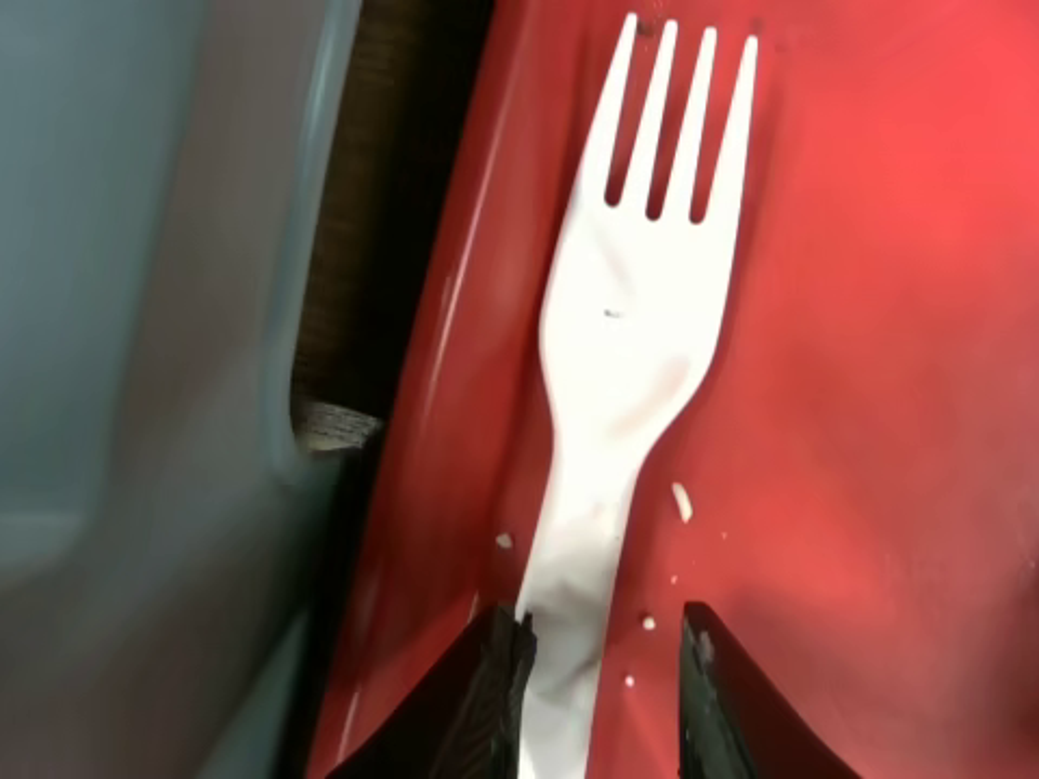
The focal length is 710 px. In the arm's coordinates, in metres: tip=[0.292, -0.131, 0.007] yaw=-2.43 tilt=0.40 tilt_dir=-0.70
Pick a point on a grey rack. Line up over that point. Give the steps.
Grey rack: at (104, 325)
Where the gripper would land: (600, 615)
Gap right in the image ≈ -0.039 m
Gap up in the image ≈ 0.042 m
Image right, in the arm's axes = (cos(yaw), sin(yaw)) = (cos(-2.43), sin(-2.43)) = (-0.757, -0.653)
Image up, in the arm's axes = (-sin(yaw), cos(yaw)) = (0.653, -0.757)
Move = gap right · image right + gap up · image up = -0.039 · (-0.757, -0.653) + 0.042 · (0.653, -0.757) = (0.057, -0.006) m
New position = tip + move = (0.292, -0.131) + (0.057, -0.006) = (0.349, -0.137) m
Length of the move = √(0.057² + (-0.006)²) = 0.057 m
Lined up to begin with (within 0.02 m)? 0.057 ≥ 0.02, so no
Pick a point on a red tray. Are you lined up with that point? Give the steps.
Red tray: at (949, 325)
Where the gripper would land: (600, 615)
Gap right in the image ≈ 0.051 m
Gap up in the image ≈ 0.044 m
Image right, in the arm's axes = (cos(yaw), sin(yaw)) = (cos(-2.43), sin(-2.43)) = (-0.757, -0.653)
Image up, in the arm's axes = (-sin(yaw), cos(yaw)) = (0.653, -0.757)
Move = gap right · image right + gap up · image up = 0.051 · (-0.757, -0.653) + 0.044 · (0.653, -0.757) = (-0.010, -0.067) m
New position = tip + move = (0.292, -0.131) + (-0.010, -0.067) = (0.282, -0.198) m
Length of the move = √((-0.010)² + (-0.067)²) = 0.068 m
Lined up (within 0.02 m)? 0.068 ≥ 0.02, so no
